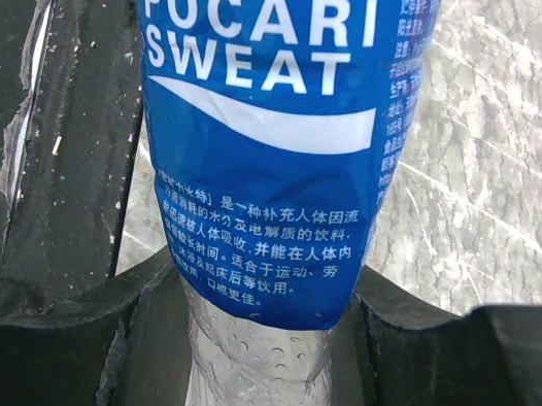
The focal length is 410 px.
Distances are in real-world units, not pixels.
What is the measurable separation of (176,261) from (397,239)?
196 millimetres

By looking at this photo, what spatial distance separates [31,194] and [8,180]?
15 millimetres

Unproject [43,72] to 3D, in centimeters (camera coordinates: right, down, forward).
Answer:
(-13.6, -7.8, 23.8)

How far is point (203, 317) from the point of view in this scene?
8.7 centimetres

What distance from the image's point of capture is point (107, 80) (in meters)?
0.242

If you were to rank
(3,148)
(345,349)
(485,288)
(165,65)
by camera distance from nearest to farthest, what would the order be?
(165,65), (345,349), (3,148), (485,288)

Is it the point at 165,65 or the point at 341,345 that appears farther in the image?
the point at 341,345

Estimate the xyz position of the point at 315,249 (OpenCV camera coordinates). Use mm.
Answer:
(7, 8, 67)

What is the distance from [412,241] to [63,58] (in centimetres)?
24.2

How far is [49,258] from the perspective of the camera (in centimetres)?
24.1

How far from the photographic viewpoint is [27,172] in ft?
0.784

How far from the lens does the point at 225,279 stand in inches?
2.92

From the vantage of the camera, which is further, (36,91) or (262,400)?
(36,91)

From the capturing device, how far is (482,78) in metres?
0.255

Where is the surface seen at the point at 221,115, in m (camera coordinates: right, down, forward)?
(-0.007, -0.013, 0.058)

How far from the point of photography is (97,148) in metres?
0.243

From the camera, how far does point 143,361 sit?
0.083 m

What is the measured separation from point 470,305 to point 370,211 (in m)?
0.229

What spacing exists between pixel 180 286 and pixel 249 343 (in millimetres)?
36

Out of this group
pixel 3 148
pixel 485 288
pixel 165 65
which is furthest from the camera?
pixel 485 288

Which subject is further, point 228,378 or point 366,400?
point 228,378

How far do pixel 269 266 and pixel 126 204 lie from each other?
0.197m

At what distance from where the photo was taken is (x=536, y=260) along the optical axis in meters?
0.259
